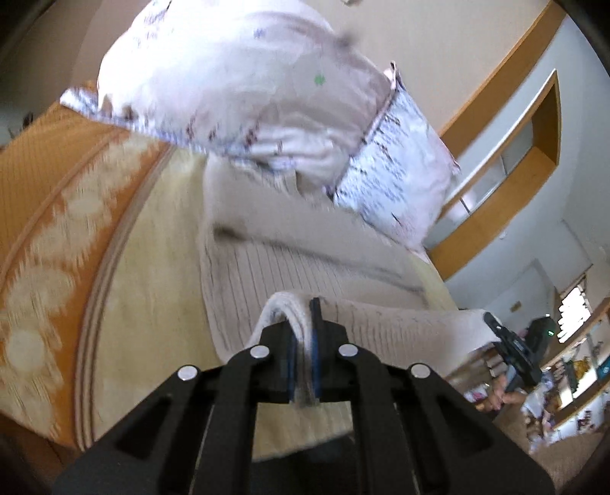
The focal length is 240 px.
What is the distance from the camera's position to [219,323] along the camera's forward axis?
17.4 centimetres

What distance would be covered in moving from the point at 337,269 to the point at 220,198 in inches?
7.76

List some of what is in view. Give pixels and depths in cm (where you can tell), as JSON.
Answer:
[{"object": "orange patterned cover", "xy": [57, 228]}, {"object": "beige ribbed knit garment", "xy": [305, 266], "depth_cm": 30.5}]

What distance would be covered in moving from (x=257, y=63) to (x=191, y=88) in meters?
0.109

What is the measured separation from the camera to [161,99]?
254 millimetres

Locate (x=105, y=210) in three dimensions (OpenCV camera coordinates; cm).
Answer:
(-20.2, -3.9, 17.2)

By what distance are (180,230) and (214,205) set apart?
0.197 feet

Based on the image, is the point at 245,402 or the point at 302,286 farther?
the point at 302,286

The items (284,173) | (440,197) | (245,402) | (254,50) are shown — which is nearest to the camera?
(245,402)

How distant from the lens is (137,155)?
25.0cm

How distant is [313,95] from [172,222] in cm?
31.8

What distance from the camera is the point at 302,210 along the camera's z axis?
1.357ft

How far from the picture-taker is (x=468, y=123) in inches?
24.18

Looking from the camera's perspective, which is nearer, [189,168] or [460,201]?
[189,168]

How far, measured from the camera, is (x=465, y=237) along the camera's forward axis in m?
1.652

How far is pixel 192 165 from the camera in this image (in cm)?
31.4

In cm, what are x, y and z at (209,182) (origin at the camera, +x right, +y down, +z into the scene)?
(-12.8, -8.9, 29.2)

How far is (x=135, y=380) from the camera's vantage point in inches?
4.25
